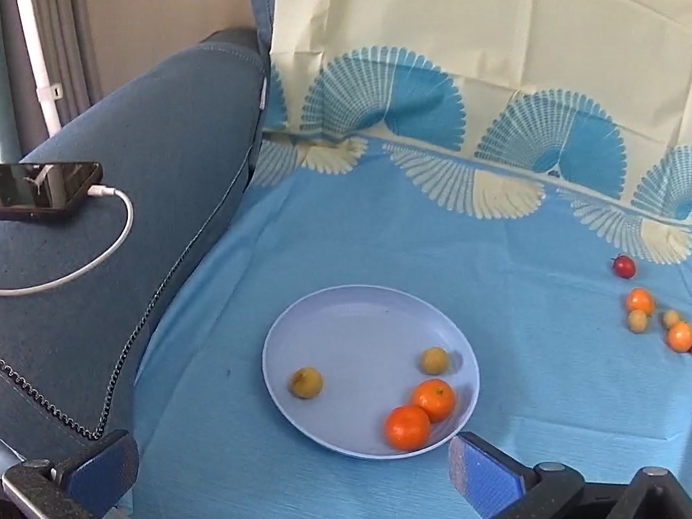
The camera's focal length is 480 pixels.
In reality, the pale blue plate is 19.7 cm wide.
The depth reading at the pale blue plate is 46.2 cm.
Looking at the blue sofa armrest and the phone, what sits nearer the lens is the blue sofa armrest.
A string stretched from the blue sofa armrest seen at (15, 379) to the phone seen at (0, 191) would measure 18.1 cm.
